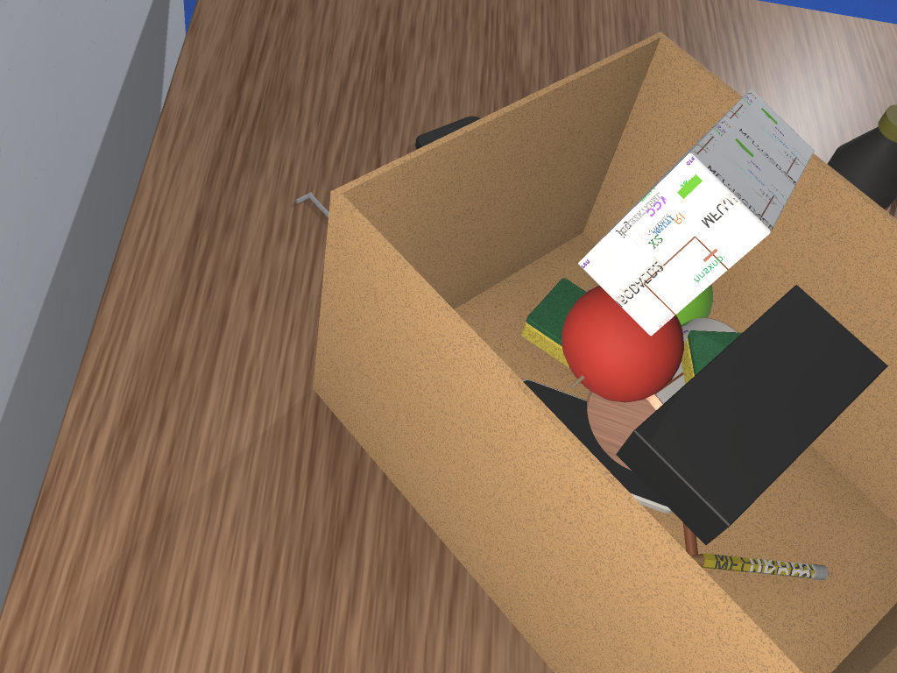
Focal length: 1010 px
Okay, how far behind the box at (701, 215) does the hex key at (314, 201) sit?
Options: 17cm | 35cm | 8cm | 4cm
35cm
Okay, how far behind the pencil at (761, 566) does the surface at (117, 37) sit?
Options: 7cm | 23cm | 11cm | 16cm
23cm
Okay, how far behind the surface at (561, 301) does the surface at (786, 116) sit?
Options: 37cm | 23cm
23cm
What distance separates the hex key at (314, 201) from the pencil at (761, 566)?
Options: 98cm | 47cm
47cm
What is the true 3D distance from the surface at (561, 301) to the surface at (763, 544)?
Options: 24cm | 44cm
24cm
